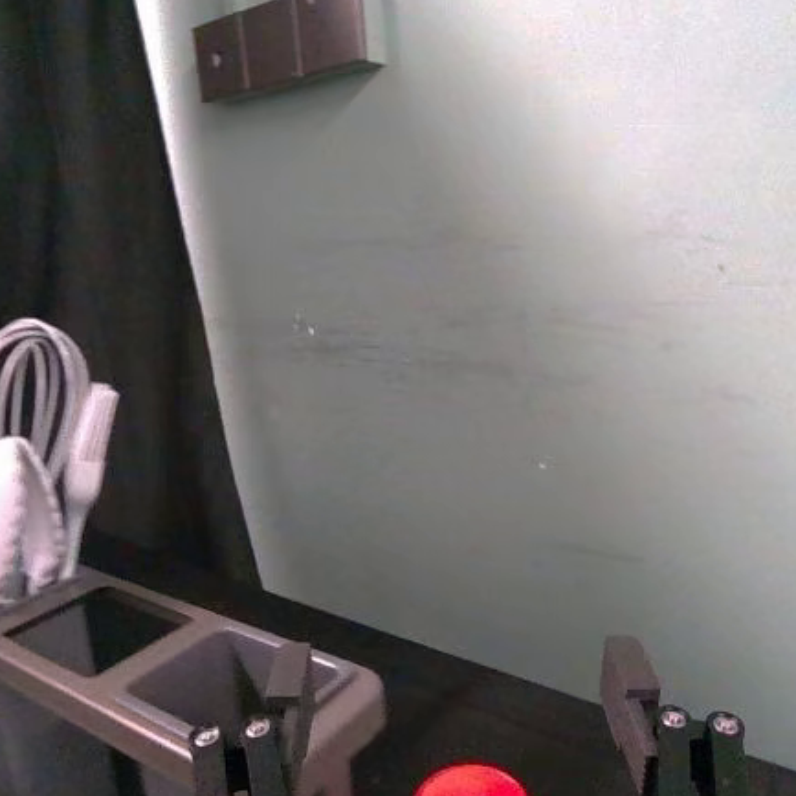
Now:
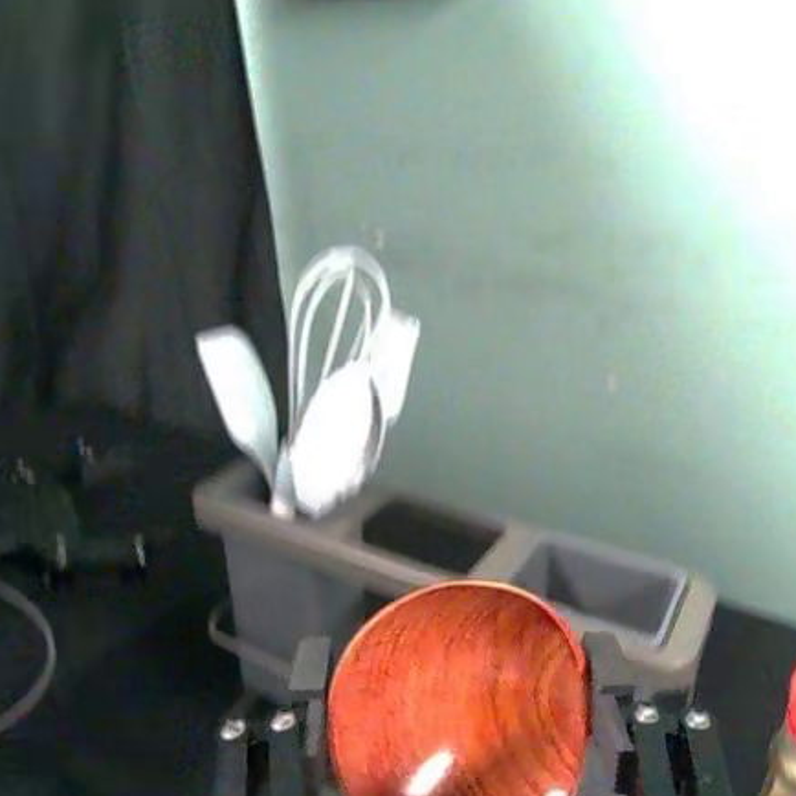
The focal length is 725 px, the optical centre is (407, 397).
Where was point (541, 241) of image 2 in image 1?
[457, 322]
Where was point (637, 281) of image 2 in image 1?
[553, 356]
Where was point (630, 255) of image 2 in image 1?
[543, 330]
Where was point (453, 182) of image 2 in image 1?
[371, 271]
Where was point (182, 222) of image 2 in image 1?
[118, 328]
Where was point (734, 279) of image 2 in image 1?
[648, 347]
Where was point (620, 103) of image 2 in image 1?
[514, 178]
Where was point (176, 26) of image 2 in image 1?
[105, 145]
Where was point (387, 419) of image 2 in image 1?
[79, 498]
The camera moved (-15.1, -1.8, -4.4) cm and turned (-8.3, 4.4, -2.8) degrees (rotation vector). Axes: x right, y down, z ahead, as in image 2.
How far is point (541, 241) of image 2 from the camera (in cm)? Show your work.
In image 1: (457, 322)
Lens distortion: small
Without the rotation = (457, 322) rotated by (8.3, -4.4, 2.8) degrees = (408, 215)
Disparity in x = 408 − 541 = -133 px
Pixels from centre = 408 − 407 = 1 px
Depth = (focal length × move right − pixels from centre × move ahead) / disparity = (725 × (-15.1) − 1 × (-4.4)) / (-133) = (-10947.5 − (-4.4)) / (-133) = -10943.1 / (-133) = 82.3 cm
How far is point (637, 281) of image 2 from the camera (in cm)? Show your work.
In image 1: (553, 356)
Lens distortion: small
Without the rotation = (553, 356) rotated by (8.3, -4.4, 2.8) degrees = (502, 256)
Disparity in x = 502 − 637 = -135 px
Pixels from centre = 502 − 407 = 95 px
Depth = (focal length × move right − pixels from centre × move ahead) / disparity = (725 × (-15.1) − 95 × (-4.4)) / (-135) = (-10947.5 − (-418)) / (-135) = -10529.5 / (-135) = 78.0 cm
